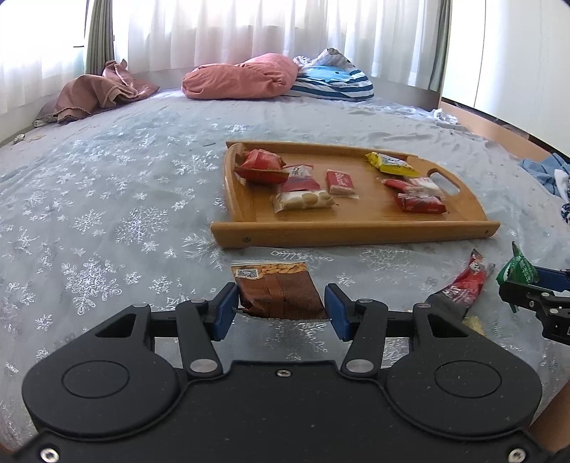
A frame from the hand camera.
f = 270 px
d(the pink pillow at pixel (242, 76), the brown snack packet at pixel (278, 289)): 1.07 metres
the wooden tray at pixel (353, 233) camera distance: 0.25 metres
range to the striped pillow at pixel (335, 83): 1.21 metres
d(the grey snowflake sheet at pixel (107, 220), pixel (437, 145)): 0.84 metres
distant one of the brown cloth at pixel (100, 92), the brown snack packet at pixel (278, 289): The brown cloth
estimated 3D distance, the striped pillow at pixel (335, 83) to the wooden tray at pixel (353, 233): 1.22 metres
depth reading for the pink pillow at pixel (242, 76): 0.98 metres
